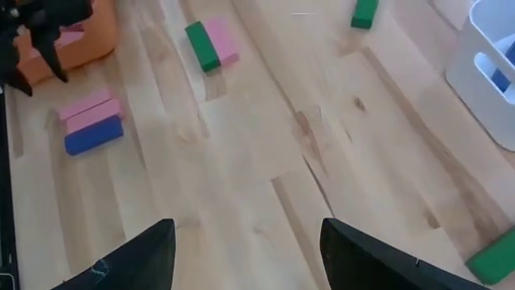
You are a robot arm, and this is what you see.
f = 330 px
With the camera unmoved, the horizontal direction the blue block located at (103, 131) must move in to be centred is right.
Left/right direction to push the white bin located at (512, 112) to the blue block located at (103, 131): left.
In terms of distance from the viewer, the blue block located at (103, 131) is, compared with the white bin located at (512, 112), farther.
